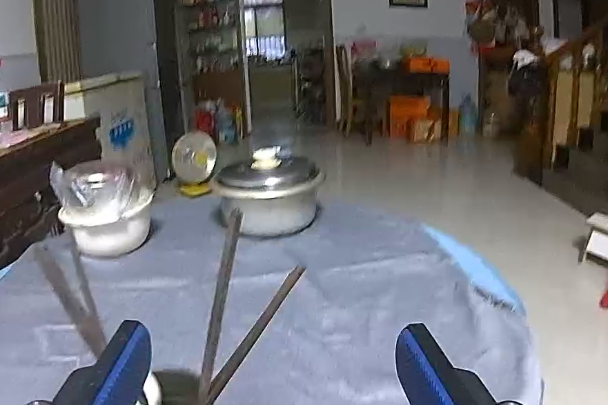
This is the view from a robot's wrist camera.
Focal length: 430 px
**Is the width of the metal pot at x=271, y=189 under 0.49 m? Return a boolean.**
True

**the spot where the white bowl at x=95, y=239 is: what camera-relative move (left/right, up/down, forward/back) gets the metal pot at x=271, y=189 there? (in m)**
0.307 m to the left, 0.086 m down, 0.030 m back.

